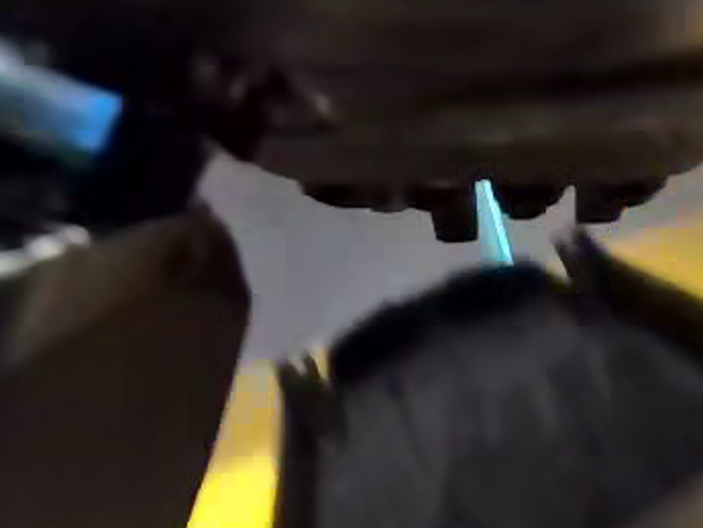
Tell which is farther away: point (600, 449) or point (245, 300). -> point (600, 449)
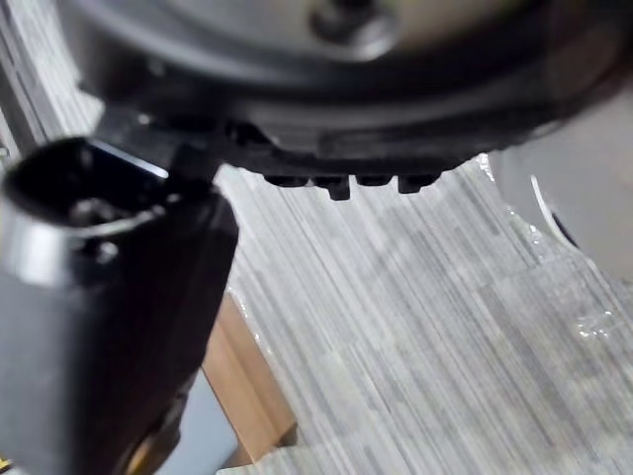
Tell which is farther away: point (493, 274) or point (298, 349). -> point (298, 349)
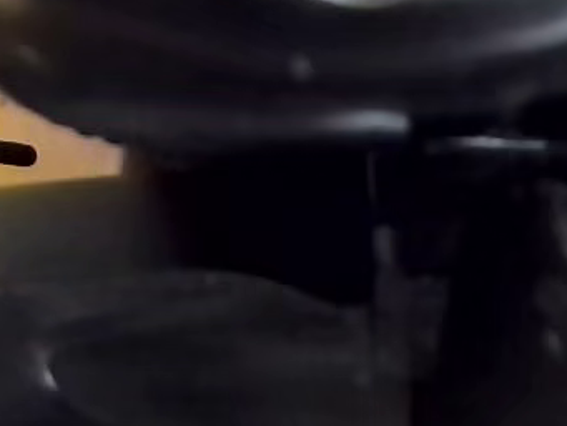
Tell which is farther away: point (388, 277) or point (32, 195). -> point (32, 195)
